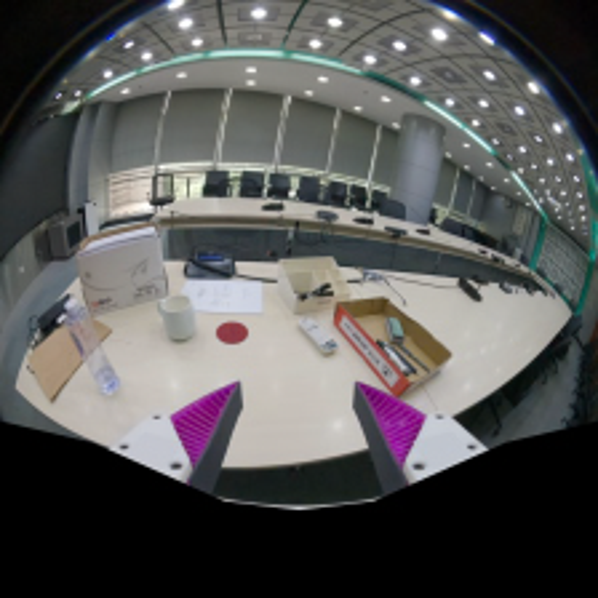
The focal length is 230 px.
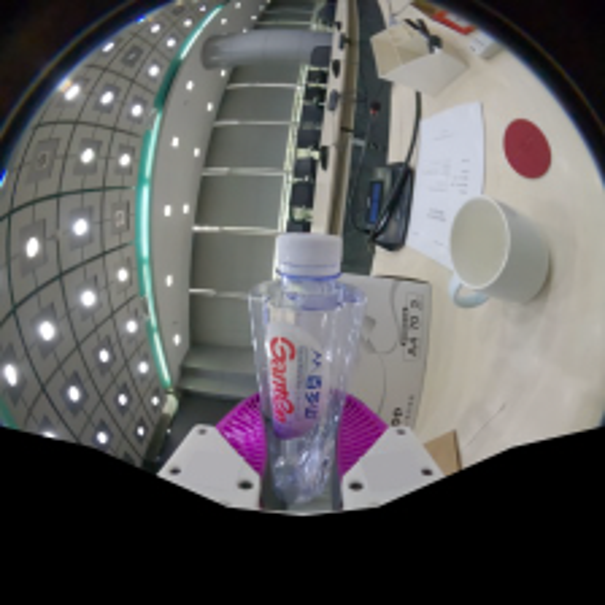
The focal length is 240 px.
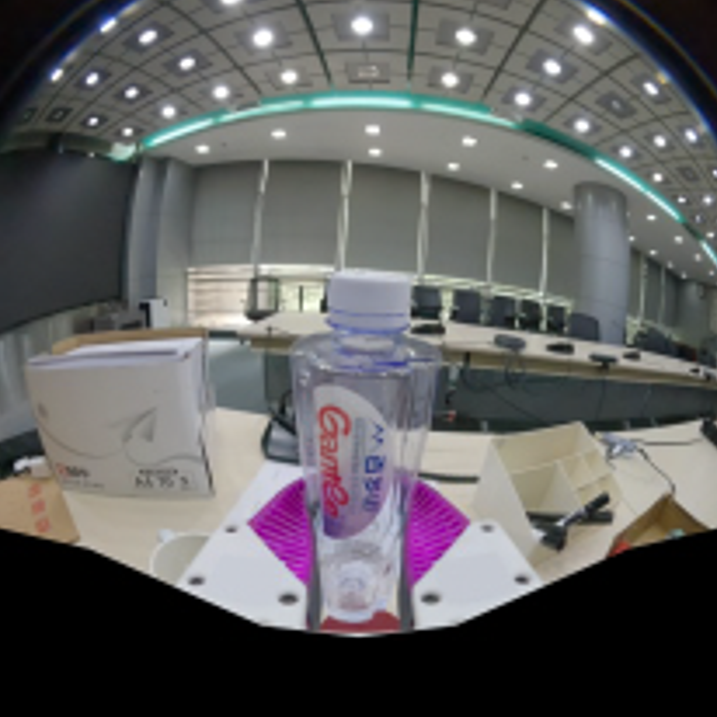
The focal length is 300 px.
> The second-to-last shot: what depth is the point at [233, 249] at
4.87 m.
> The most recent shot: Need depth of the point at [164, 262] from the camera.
It's 3.80 m away.
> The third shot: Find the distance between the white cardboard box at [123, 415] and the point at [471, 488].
Roughly 0.54 m in a straight line.
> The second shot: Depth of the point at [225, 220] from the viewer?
4.72 m, roughly.
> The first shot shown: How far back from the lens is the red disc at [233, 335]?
0.62 m, roughly.
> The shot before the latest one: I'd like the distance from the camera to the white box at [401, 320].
The camera is 0.35 m from the white box at [401, 320].
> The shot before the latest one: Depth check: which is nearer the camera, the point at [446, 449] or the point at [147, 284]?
That's the point at [446, 449].
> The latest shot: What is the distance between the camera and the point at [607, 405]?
Roughly 1.71 m.
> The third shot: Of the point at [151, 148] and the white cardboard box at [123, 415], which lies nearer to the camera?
The white cardboard box at [123, 415], it seems.
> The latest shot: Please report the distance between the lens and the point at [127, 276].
Roughly 3.25 m.
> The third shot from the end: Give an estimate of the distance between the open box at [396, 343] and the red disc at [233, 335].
About 0.49 m.
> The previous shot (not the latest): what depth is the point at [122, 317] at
It's about 2.36 m away.
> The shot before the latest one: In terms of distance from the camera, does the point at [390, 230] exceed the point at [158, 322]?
No
